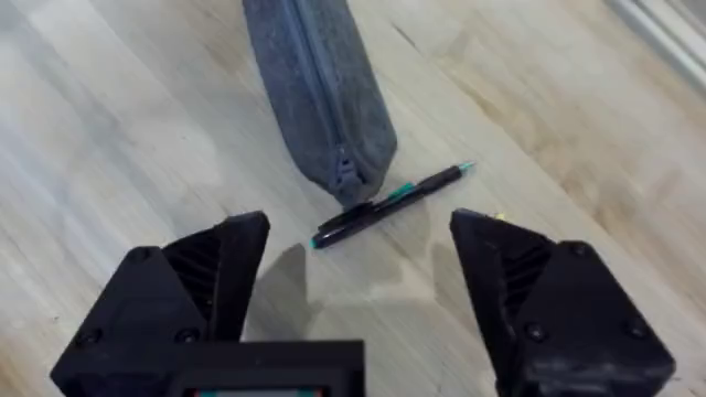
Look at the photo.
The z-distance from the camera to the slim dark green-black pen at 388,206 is 30.9 cm.
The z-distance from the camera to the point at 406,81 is 34.1 cm.
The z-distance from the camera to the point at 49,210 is 30.5 cm.
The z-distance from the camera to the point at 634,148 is 33.9 cm.
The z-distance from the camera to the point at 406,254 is 31.1 cm.
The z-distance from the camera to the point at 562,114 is 34.2 cm.
